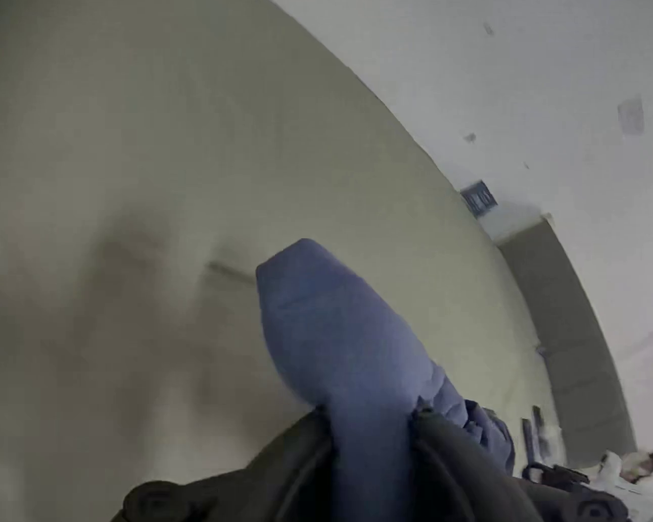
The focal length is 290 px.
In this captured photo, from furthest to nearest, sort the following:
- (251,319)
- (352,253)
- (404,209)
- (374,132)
(374,132)
(404,209)
(352,253)
(251,319)

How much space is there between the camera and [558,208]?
44.99 inches

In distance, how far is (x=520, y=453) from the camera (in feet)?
1.45

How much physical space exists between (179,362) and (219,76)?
0.39 meters

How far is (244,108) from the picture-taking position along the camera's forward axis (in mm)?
367

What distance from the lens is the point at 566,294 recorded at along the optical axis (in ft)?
2.92

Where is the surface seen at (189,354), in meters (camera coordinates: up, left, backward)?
(-0.067, 0.104, -0.194)

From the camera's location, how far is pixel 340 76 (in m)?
0.80

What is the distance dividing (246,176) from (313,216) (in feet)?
0.32

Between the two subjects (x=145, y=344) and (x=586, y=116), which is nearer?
(x=145, y=344)

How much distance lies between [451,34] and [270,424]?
3.673ft

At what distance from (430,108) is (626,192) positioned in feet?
4.15

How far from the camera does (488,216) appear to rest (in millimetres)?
1263

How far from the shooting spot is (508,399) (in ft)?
1.69

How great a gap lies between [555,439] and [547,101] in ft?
4.17

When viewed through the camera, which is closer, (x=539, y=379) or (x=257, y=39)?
(x=257, y=39)

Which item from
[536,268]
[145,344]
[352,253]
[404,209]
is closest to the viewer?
[145,344]

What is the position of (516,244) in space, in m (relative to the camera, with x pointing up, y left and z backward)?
(0.097, -0.948, -1.228)

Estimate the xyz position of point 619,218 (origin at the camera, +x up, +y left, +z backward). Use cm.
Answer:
(29.4, -172.7, -107.8)

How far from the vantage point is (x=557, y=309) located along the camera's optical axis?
35.08 inches

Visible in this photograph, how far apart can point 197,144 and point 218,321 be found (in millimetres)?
193

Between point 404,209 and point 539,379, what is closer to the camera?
point 404,209

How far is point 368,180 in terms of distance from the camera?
52.6 cm
